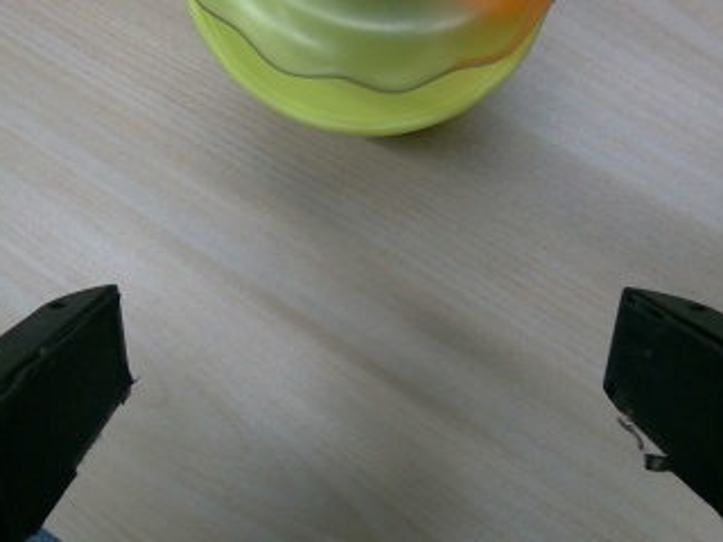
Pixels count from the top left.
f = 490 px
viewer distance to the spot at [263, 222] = 15 centimeters
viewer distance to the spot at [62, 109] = 15 centimeters
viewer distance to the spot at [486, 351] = 15 centimeters
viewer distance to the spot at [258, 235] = 15 centimeters
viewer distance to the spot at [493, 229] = 15 centimeters
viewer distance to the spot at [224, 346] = 15 centimeters
